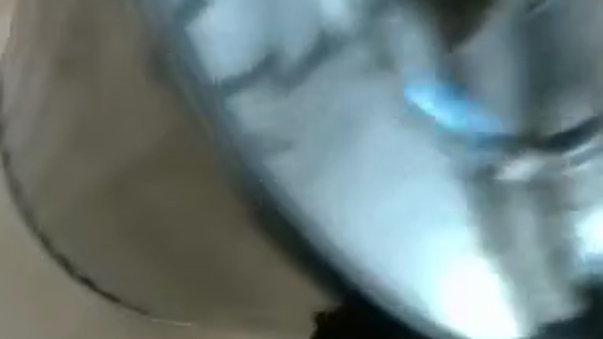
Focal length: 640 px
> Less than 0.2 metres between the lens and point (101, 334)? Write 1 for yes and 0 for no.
1
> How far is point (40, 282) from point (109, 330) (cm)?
1.5 centimetres
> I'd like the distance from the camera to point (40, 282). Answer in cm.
11.1 centimetres
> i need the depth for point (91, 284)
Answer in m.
0.115 metres
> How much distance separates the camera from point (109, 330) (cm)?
11.6 centimetres
